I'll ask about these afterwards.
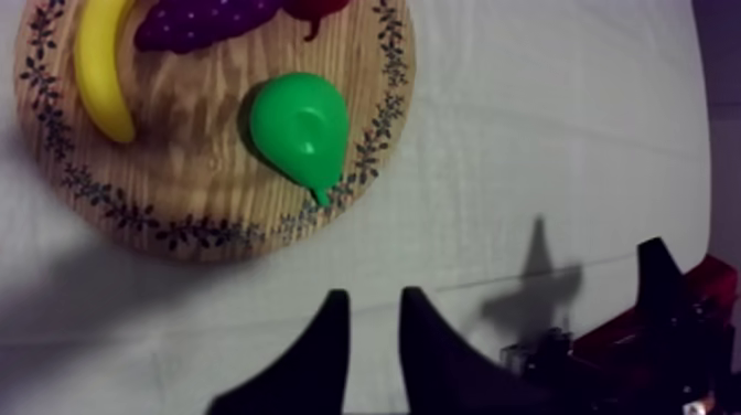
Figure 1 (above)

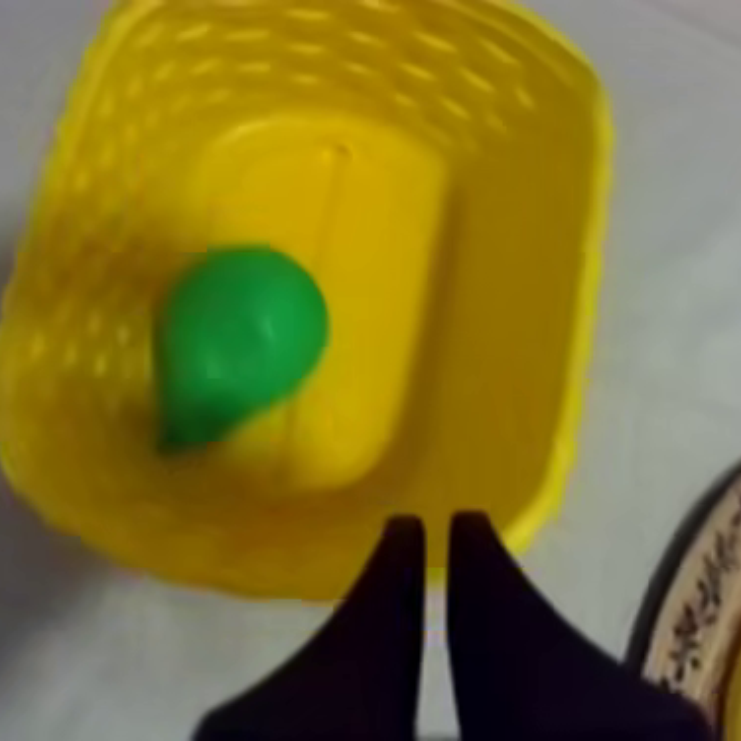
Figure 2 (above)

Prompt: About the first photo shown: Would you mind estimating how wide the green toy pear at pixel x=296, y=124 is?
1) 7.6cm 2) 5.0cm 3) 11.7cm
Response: 1)

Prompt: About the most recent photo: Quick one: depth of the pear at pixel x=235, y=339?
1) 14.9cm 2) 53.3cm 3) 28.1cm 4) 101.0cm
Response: 3)

